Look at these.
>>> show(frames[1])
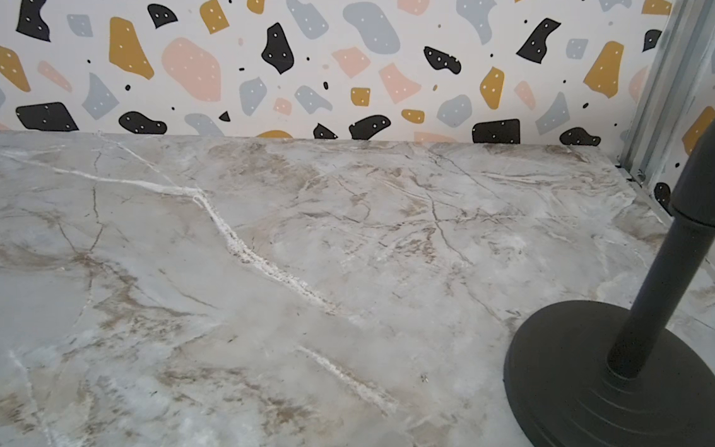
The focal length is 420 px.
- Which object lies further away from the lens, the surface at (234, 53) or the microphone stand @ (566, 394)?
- the surface at (234, 53)
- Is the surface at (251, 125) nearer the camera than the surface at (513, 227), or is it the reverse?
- the surface at (513, 227)
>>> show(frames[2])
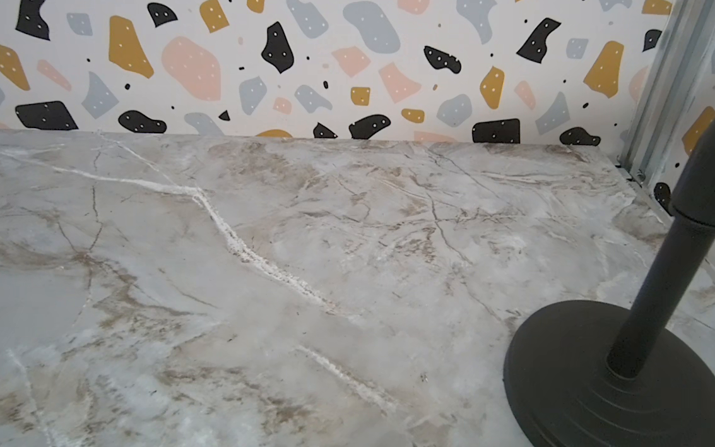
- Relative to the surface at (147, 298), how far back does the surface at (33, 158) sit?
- around 6.2 inches
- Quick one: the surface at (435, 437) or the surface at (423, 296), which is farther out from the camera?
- the surface at (423, 296)
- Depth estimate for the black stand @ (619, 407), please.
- around 7.4 inches
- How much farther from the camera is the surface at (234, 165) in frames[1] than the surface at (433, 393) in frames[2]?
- 8.4 inches
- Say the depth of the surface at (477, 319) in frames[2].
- around 10.3 inches
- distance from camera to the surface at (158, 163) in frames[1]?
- around 17.3 inches
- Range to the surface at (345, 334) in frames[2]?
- around 10.1 inches
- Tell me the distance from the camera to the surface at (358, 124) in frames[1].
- around 19.5 inches
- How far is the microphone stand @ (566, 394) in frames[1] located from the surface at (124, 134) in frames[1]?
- around 19.1 inches
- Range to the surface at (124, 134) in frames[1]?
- around 19.4 inches
